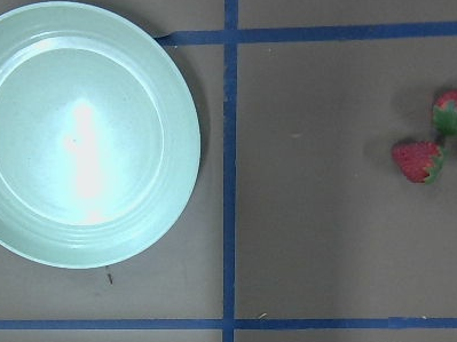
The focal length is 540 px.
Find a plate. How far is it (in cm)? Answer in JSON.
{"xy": [68, 122], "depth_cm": 41.0}
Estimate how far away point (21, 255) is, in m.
0.421
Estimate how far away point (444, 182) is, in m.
0.419
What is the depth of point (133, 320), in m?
0.472
